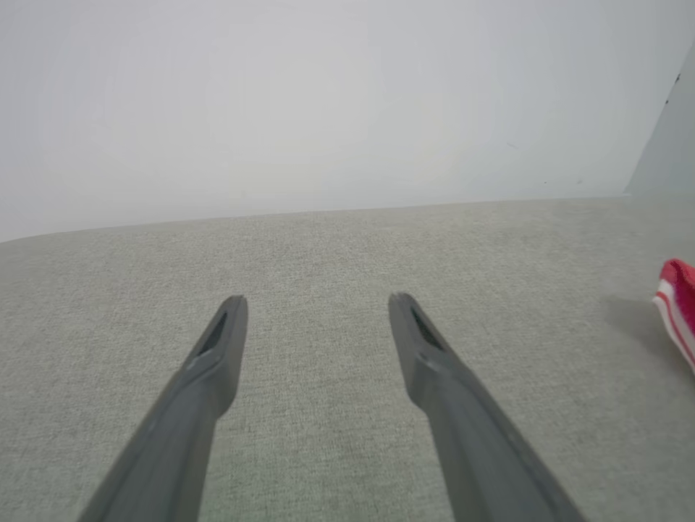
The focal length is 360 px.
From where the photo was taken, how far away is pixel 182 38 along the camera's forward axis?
0.417 metres

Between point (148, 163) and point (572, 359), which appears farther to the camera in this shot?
point (148, 163)

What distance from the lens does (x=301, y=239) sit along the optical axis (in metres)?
0.338

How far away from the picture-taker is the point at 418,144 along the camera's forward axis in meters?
0.567

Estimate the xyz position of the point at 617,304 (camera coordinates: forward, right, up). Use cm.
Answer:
(26.5, 19.3, -3.1)

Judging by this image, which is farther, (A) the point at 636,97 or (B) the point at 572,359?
(A) the point at 636,97

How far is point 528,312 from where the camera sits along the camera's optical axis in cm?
25.4

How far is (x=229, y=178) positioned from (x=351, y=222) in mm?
259

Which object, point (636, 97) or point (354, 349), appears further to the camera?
point (636, 97)

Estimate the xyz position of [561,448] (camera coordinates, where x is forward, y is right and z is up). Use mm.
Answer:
(178, 102, -90)

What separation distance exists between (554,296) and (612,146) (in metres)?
0.551

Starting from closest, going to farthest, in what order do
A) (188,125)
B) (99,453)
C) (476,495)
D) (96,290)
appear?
(476,495), (99,453), (96,290), (188,125)

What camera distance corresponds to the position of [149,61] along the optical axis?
1.386 ft

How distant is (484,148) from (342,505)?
57.7 centimetres

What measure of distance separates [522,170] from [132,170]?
636 mm

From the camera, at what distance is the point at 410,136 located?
55.7 cm

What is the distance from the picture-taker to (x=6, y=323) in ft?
0.795

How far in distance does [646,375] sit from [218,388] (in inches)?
9.65

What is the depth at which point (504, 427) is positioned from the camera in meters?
0.064

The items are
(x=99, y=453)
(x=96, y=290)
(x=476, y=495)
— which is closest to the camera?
(x=476, y=495)

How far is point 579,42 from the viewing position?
53.1cm

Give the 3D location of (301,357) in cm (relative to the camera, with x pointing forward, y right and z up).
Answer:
(21.6, -2.8, -5.8)

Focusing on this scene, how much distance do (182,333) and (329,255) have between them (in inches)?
5.32
